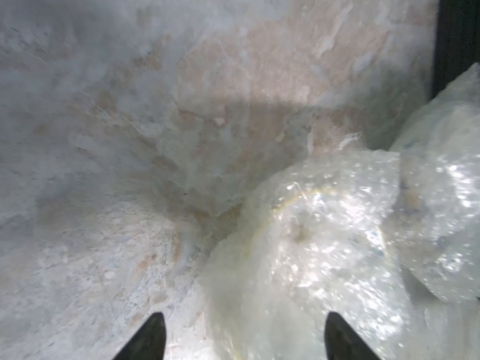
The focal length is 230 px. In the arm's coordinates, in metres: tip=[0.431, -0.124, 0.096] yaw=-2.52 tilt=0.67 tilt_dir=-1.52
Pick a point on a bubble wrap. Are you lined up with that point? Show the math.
Bubble wrap: at (463, 228)
Where the gripper would land if lowered straight down: (205, 274)
Gap right in the image ≈ 0.174 m
Gap up in the image ≈ 0.028 m
Image right, in the arm's axes = (cos(yaw), sin(yaw)) = (cos(-2.52), sin(-2.52)) = (-0.813, -0.582)
Image up, in the arm's axes = (-sin(yaw), cos(yaw)) = (0.582, -0.813)
Move = gap right × image right + gap up × image up = 0.174 × (-0.813, -0.582) + 0.028 × (0.582, -0.813) = (-0.125, -0.124) m
New position = tip + move = (0.431, -0.124) + (-0.125, -0.124) = (0.306, -0.248) m
Length of the move = √((-0.125)² + (-0.124)²) = 0.176 m
Lined up (within 0.02 m)? 0.176 ≥ 0.02, so no
